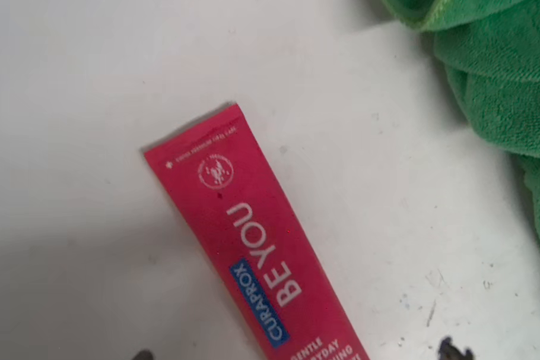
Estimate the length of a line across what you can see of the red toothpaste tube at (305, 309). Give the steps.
Actual size ≈ 3.4 cm
Edge pixels: (254, 336), (335, 294)
Size in the image = sqrt((335 - 254)^2 + (336 - 294)^2) = 91 px
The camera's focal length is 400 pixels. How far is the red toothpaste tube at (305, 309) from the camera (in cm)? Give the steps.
Depth = focal length * actual size / size in the image = 400 * 3.4 / 91 = 14.9 cm
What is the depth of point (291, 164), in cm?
18.3
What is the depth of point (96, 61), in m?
0.18
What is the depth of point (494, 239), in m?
0.19
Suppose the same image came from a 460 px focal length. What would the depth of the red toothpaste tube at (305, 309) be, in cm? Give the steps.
Depth = focal length * actual size / size in the image = 460 * 3.4 / 91 = 17.2 cm
